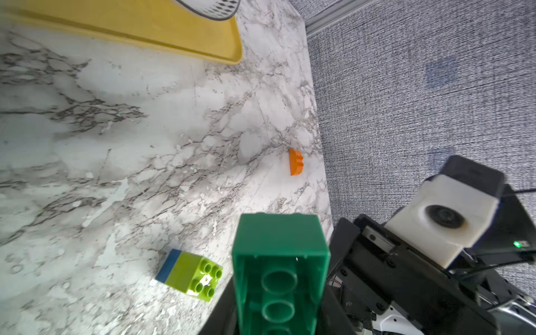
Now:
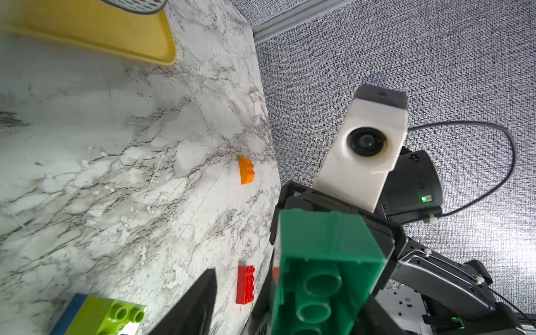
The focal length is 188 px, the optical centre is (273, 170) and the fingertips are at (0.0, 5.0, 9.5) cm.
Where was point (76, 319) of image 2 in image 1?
[174, 267]
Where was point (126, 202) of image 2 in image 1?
[203, 182]
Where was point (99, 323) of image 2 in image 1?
[193, 272]
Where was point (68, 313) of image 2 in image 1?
[168, 262]
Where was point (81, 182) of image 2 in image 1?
[176, 162]
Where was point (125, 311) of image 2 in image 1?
[210, 266]
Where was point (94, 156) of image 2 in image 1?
[184, 142]
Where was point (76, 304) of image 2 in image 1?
[174, 256]
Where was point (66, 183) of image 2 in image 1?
[167, 163]
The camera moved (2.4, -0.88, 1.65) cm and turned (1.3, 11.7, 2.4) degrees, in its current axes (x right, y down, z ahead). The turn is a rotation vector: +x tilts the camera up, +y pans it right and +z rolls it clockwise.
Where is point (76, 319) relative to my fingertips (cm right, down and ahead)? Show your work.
Same point in image 1: (174, 267)
Lens distortion: small
Without the rotation = (174, 267) rotated by (-1.3, -11.7, -2.4) degrees = (122, 293)
Disparity in x = 122 - 76 = 46 px
Pixels from centre = 122 - 273 = -151 px
Depth = (focal length * move right - pixels from centre * move ahead) / disparity = (188 * 2.4 - (-151) * 1.65) / 46 = (451.2 - (-249.15)) / 46 = 700.35 / 46 = 15.2 cm
Right of the camera ≈ -16.1 cm
Down from the camera ≈ 11.3 cm
From the fingertips = (right, down, depth) - fingertips = (-16.1, 11.3, 15.2) - (0.0, 5.0, 9.5) = (-16.1, 6.3, 5.7) cm
Between the fingers? no
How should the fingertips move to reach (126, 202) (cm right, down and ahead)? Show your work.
Same point in image 1: (203, 182)
Lens distortion: small
Without the rotation = (203, 182) rotated by (-1.3, -11.7, -2.4) degrees = (156, 192)
Disparity in x = 156 - 126 = 30 px
Pixels from centre = 156 - 273 = -117 px
Depth = (focal length * move right - pixels from centre * move ahead) / disparity = (188 * 2.4 - (-117) * 1.65) / 30 = (451.2 - (-193.05)) / 30 = 644.25 / 30 = 21.5 cm
Right of the camera ≈ -17.0 cm
Down from the camera ≈ 3.4 cm
From the fingertips = (right, down, depth) - fingertips = (-17.0, 3.4, 21.5) - (0.0, 5.0, 9.5) = (-17.0, -1.6, 12.0) cm
Between the fingers? no
